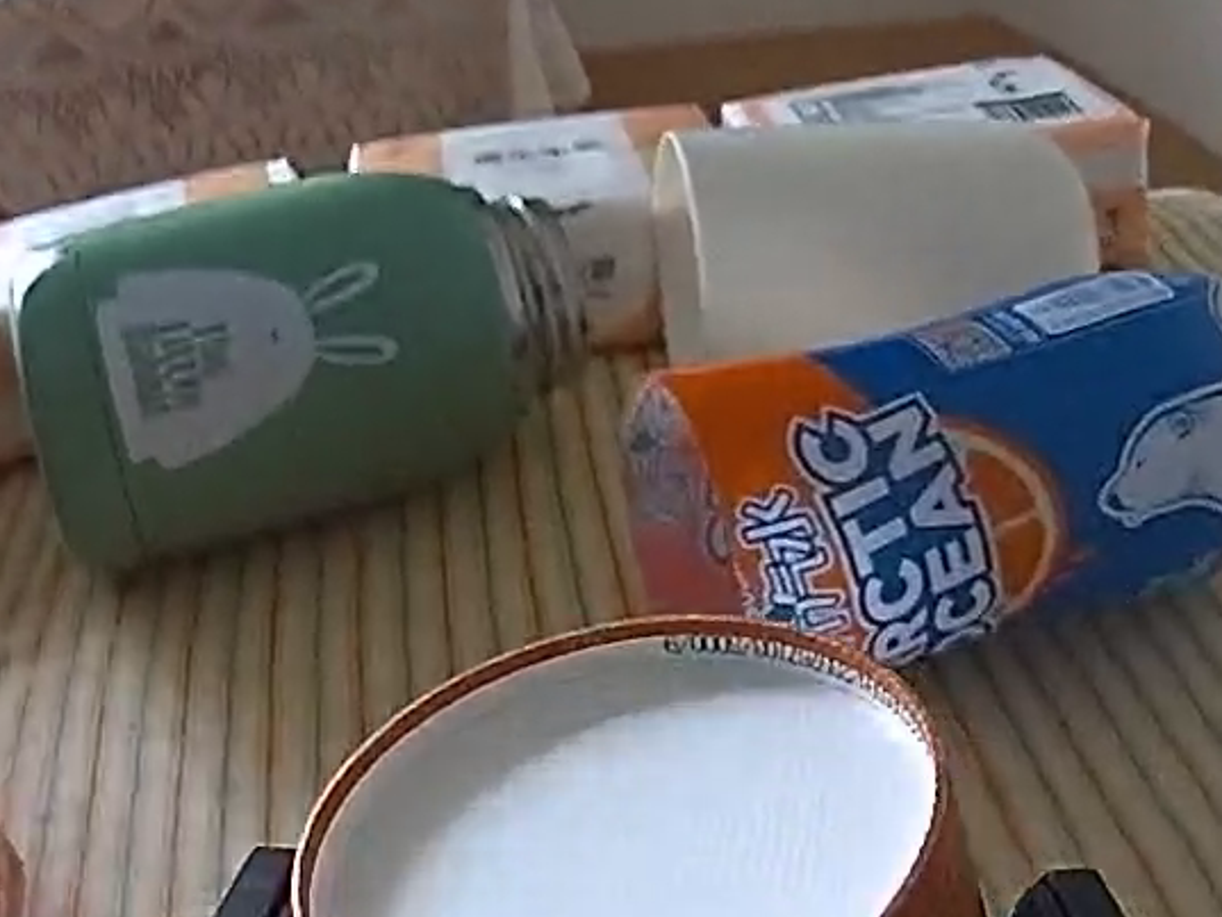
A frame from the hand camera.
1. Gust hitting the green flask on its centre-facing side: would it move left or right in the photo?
left
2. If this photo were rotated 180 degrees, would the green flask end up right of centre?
yes
